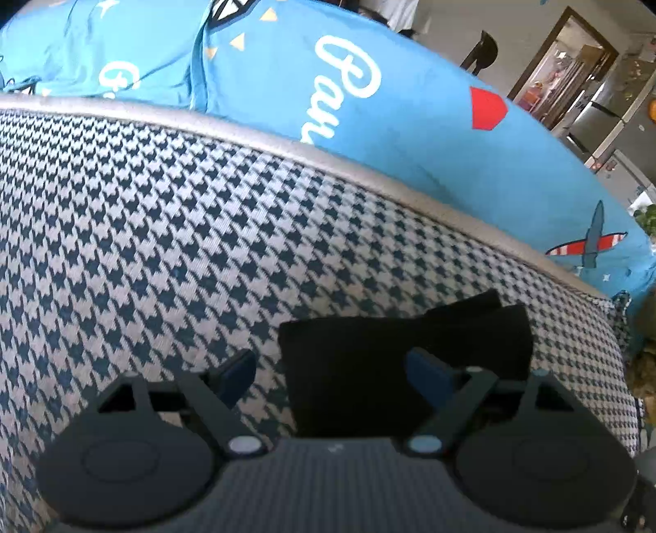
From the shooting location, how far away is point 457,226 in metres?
0.36

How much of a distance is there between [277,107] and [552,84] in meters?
4.71

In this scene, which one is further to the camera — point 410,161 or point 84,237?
point 410,161

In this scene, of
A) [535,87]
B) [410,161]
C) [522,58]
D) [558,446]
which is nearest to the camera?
[558,446]

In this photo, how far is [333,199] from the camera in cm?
30.3

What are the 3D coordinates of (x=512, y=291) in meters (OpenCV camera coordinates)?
(0.221, 0.010, 0.335)

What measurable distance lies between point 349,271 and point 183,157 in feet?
0.67

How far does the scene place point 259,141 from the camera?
308 millimetres

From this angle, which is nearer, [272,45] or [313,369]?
[313,369]

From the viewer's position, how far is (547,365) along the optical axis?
29.0 cm

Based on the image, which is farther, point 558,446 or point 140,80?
point 140,80

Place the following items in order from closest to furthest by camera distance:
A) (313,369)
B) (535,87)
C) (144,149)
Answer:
1. (313,369)
2. (144,149)
3. (535,87)

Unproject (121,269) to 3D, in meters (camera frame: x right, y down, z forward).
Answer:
(-0.164, -0.010, 0.194)

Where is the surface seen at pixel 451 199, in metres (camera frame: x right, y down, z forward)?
(0.151, -0.108, 0.368)

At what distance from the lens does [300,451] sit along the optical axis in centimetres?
5.9

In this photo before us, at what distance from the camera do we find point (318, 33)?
0.25m

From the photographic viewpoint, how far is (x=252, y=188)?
0.27 meters

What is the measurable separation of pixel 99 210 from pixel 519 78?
165.28 inches

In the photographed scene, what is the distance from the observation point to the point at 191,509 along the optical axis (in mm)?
40

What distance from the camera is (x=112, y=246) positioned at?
19.9 cm

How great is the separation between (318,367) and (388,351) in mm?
47

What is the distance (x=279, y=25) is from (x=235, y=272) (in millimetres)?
277

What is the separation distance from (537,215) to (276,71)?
39.9 cm
